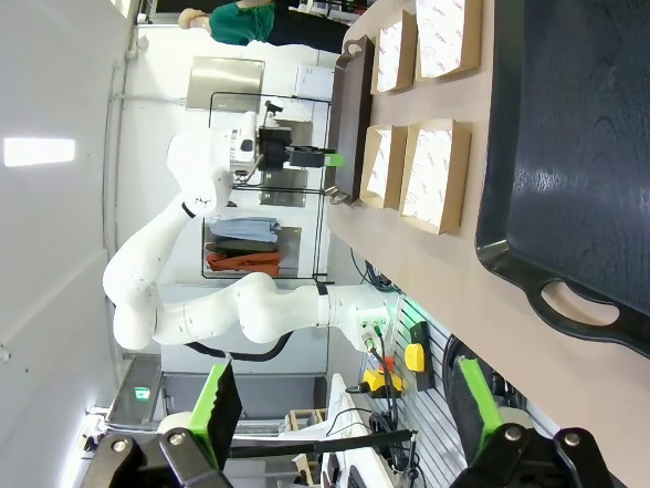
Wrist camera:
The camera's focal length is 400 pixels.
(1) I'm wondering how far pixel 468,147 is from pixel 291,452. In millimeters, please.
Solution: 584mm
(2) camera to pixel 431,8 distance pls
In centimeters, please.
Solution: 50.3cm
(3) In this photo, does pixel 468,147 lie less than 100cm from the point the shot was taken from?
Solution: Yes
